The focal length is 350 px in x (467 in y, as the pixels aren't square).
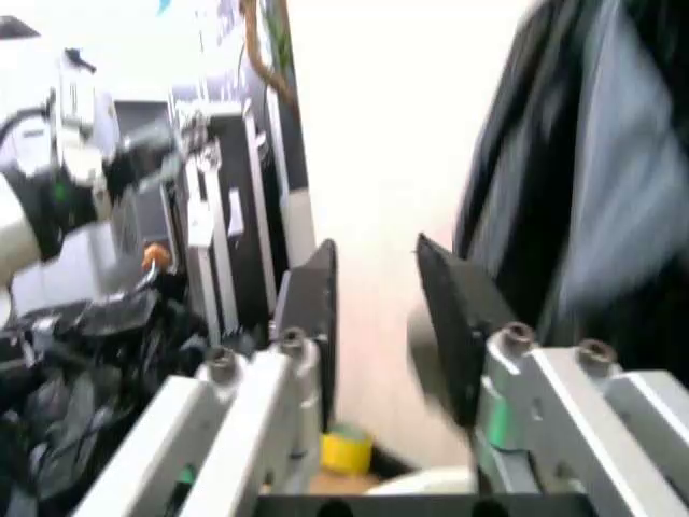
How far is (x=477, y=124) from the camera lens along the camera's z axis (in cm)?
45.6
